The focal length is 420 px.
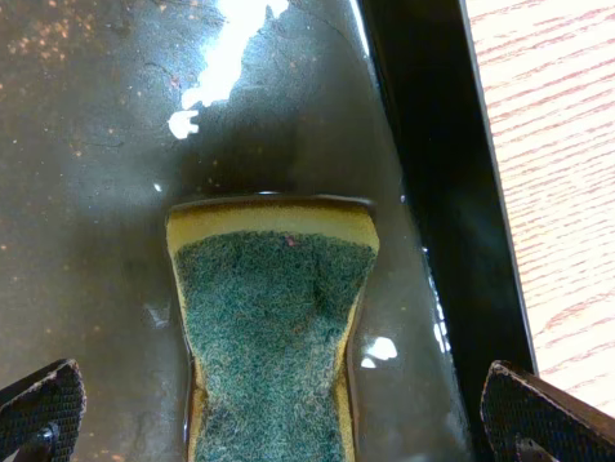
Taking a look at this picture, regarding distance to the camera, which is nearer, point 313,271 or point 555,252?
point 313,271

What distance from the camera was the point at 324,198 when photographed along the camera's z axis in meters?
0.123

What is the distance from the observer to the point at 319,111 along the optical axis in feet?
0.385

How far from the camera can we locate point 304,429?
0.100m

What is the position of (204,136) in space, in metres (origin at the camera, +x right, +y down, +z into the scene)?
(-0.029, -0.026, 0.115)

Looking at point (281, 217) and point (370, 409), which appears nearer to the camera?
point (281, 217)

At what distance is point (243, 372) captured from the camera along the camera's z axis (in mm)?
98

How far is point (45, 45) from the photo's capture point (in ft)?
0.339

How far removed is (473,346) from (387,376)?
0.030 meters

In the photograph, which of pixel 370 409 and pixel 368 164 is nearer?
pixel 368 164

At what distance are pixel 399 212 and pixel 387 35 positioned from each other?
0.049 m

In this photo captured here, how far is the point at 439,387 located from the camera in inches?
5.69

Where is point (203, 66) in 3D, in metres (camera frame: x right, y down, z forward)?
(-0.028, -0.044, 0.110)

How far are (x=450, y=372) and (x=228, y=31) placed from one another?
126mm

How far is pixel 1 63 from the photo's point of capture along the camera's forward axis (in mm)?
103

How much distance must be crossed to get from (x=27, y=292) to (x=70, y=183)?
36 millimetres

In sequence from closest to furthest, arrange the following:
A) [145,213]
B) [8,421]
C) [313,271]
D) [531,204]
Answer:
1. [8,421]
2. [313,271]
3. [145,213]
4. [531,204]

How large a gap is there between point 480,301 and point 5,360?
0.459 feet

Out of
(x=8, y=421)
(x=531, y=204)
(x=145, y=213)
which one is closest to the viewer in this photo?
(x=8, y=421)

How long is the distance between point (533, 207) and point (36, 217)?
0.494 ft

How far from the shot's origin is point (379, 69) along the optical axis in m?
0.115

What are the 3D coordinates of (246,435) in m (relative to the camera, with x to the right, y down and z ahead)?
(-0.015, 0.049, 0.099)

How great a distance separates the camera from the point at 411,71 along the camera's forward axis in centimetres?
10.4
